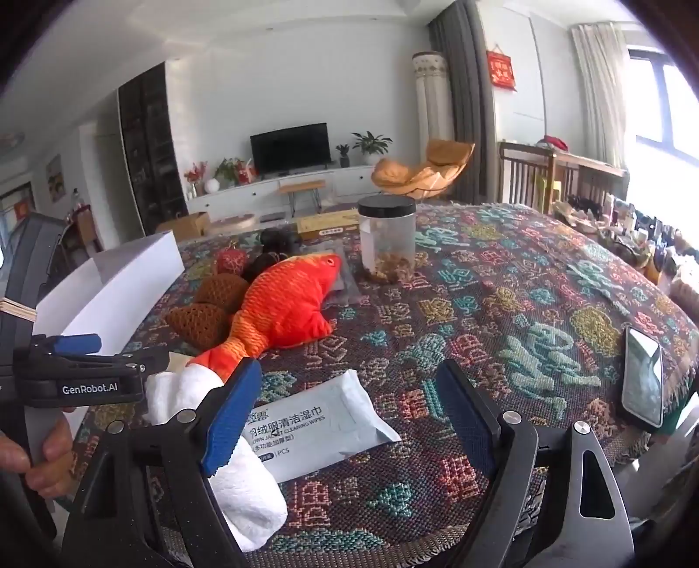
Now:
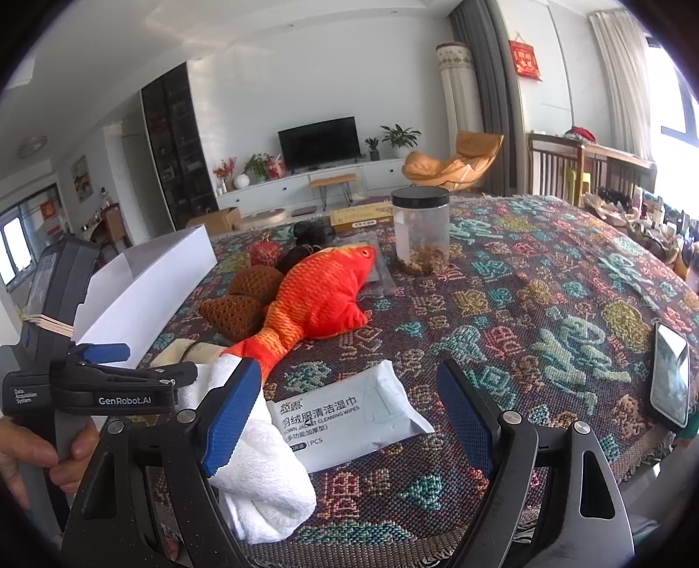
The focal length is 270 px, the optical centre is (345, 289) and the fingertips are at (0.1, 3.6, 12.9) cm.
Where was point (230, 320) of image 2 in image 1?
[196, 328]
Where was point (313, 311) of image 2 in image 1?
[277, 320]
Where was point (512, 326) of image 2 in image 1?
[478, 334]
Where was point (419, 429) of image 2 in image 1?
[385, 438]
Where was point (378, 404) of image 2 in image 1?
[343, 413]
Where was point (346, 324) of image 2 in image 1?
[311, 333]
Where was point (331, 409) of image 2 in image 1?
[297, 419]
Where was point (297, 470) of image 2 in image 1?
[267, 480]
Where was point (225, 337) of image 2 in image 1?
[192, 346]
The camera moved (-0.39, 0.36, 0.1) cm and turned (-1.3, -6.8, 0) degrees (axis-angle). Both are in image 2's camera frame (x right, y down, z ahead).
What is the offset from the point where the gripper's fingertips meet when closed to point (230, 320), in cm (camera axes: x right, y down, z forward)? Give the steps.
Same point in image 1: (196, 328)
Lens distortion: too large to triangulate
Estimated depth ≈ 29.7 cm
Right of the camera ≈ -13.7 cm
Down from the camera ≈ 3.6 cm
Offset = (right, down, depth) − fingertips = (-13.7, 3.6, 29.7) − (0.1, 3.6, 12.9) = (-13.8, 0.0, 16.8) cm
Between the fingers? no
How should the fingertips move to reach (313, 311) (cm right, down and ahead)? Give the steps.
Same point in image 1: (277, 320)
Lens distortion: small
Without the rotation = (277, 320) rotated by (1.3, 6.8, 0) degrees = (310, 313)
Parallax in x = 310 − 313 = -3 px, too small to triangulate
Estimated depth ≈ 29.9 cm
Right of the camera ≈ -3.7 cm
Down from the camera ≈ 2.5 cm
Offset = (right, down, depth) − fingertips = (-3.7, 2.5, 29.9) − (0.1, 3.6, 12.9) = (-3.8, -1.1, 17.0) cm
Between the fingers? no
